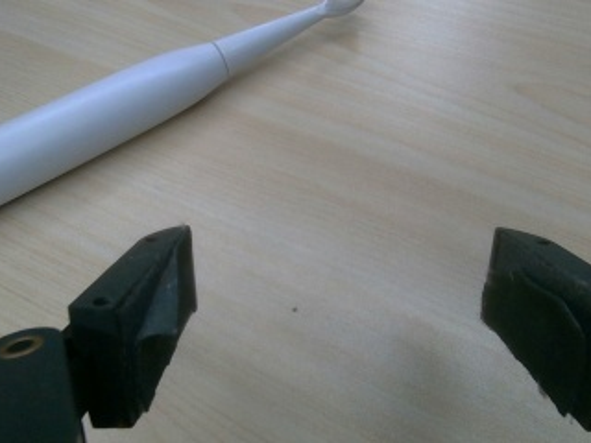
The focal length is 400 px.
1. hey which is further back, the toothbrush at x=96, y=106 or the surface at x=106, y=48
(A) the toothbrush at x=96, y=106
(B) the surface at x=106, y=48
(B) the surface at x=106, y=48
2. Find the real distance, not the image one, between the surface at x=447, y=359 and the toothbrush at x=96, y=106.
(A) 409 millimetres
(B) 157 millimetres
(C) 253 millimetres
(B) 157 millimetres
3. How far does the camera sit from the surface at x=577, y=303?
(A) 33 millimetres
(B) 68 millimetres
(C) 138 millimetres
(B) 68 millimetres
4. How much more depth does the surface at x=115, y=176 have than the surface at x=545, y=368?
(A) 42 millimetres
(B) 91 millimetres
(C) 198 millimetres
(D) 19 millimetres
(B) 91 millimetres
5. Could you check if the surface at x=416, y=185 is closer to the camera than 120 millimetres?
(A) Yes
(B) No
(B) No
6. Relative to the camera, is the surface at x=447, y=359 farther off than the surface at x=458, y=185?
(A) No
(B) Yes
(A) No
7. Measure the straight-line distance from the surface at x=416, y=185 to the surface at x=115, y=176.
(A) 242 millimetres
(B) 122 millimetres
(B) 122 millimetres
